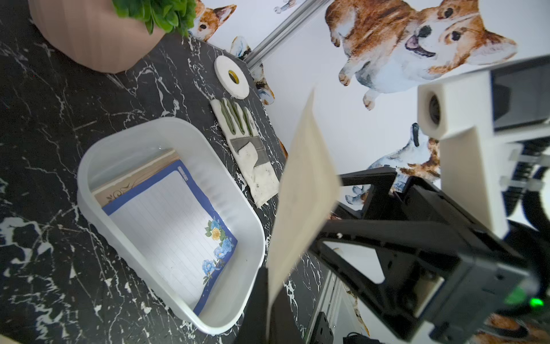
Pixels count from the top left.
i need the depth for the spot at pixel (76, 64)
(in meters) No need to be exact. 0.25
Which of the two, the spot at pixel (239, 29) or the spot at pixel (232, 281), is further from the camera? spot at pixel (239, 29)
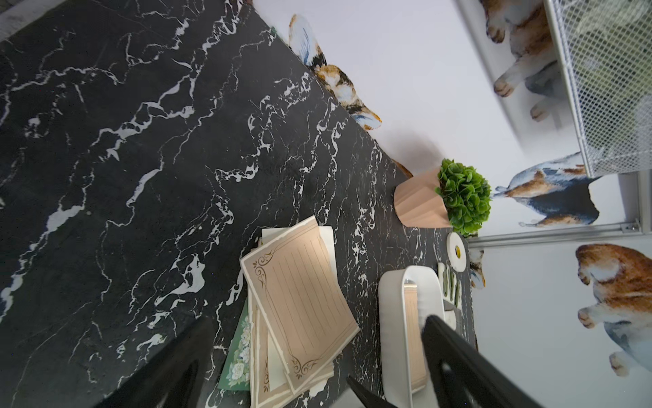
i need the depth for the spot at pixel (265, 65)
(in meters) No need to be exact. 0.39
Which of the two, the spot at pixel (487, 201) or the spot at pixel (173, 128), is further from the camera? spot at pixel (487, 201)
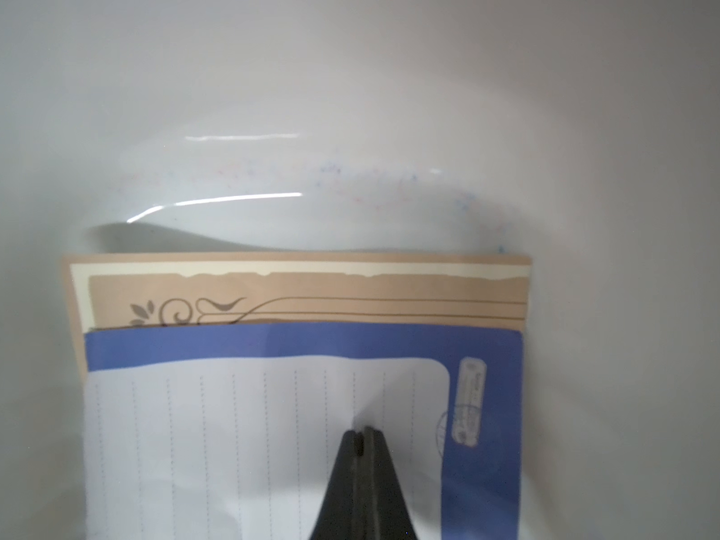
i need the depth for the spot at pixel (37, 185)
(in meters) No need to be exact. 0.09
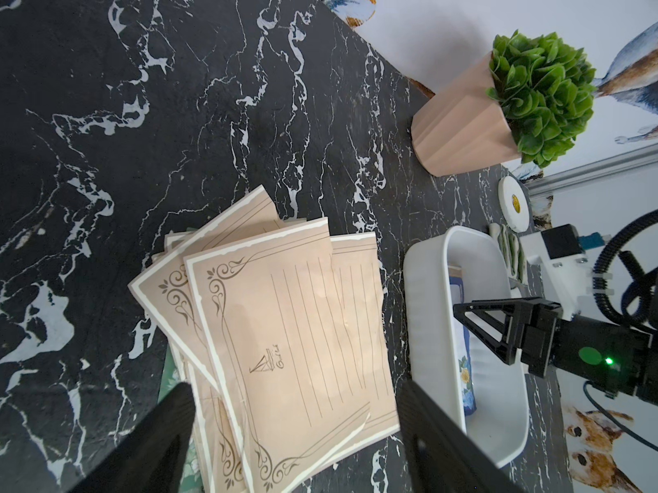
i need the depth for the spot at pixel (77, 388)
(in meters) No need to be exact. 0.15
